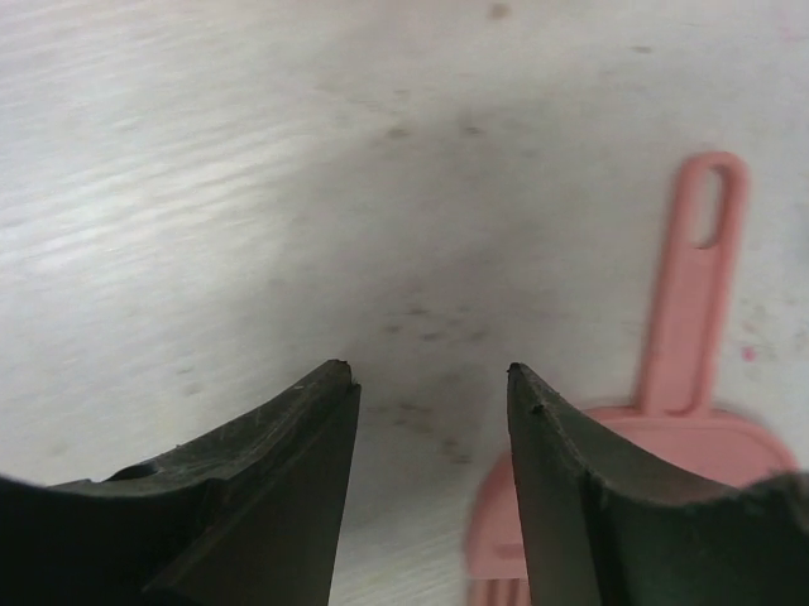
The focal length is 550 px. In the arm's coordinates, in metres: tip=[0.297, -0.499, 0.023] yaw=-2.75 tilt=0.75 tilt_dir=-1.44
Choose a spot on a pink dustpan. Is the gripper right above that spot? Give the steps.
Pink dustpan: pixel (707, 441)
Where the gripper would land: (422, 365)
Gap right in the picture ≈ 0.094 m
Gap up in the picture ≈ -0.031 m
Picture right, in the arm's axes = (cos(yaw), sin(yaw)) = (cos(-2.75), sin(-2.75)) = (-0.924, -0.382)
Picture up, in the arm's axes = (-sin(yaw), cos(yaw)) = (0.382, -0.924)
Move = gap right × picture right + gap up × picture up = 0.094 × (-0.924, -0.382) + (-0.031) × (0.382, -0.924) = (-0.099, -0.007) m
New position = tip + move = (0.297, -0.499) + (-0.099, -0.007) = (0.198, -0.506) m
Distance to move = √((-0.099)² + (-0.007)²) = 0.099 m
Lined up (within 0.02 m)? 0.099 ≥ 0.02, so no
